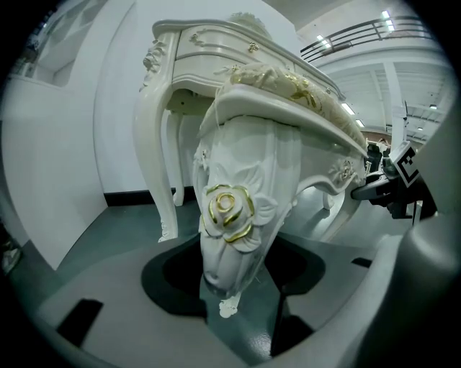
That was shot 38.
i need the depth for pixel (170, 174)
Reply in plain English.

Somewhere near 0.636 m.

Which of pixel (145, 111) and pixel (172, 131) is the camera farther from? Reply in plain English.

It would be pixel (172, 131).

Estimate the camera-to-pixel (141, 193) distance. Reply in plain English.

The depth is 0.609 m.

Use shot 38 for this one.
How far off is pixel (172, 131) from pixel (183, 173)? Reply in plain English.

0.267 m

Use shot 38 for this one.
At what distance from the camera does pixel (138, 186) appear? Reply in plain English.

It's 0.593 m away.

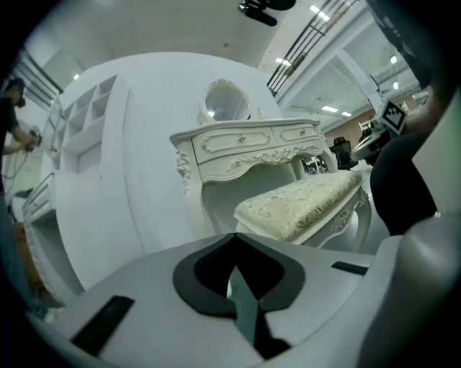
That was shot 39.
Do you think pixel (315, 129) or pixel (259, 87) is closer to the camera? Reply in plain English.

The closer one is pixel (315, 129).

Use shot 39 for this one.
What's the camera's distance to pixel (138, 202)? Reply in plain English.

The camera is 0.674 m from pixel (138, 202).

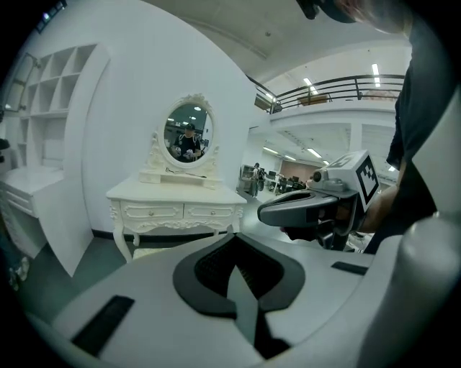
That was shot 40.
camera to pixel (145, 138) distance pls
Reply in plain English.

The camera is 0.739 m from pixel (145, 138).

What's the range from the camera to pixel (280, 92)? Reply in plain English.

The camera is 2.843 m from pixel (280, 92).

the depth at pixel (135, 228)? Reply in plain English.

It's about 0.523 m away.

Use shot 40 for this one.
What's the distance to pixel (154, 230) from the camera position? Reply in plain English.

0.991 m, roughly.

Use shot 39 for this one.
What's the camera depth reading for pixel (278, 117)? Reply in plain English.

Around 1.073 m.

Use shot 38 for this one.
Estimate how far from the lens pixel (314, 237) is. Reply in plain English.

The depth is 0.438 m.

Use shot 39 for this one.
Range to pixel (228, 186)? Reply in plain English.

Around 0.849 m.

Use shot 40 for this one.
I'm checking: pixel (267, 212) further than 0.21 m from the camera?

no

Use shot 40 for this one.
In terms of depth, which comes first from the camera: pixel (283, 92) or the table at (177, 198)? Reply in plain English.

The table at (177, 198), by the look of it.

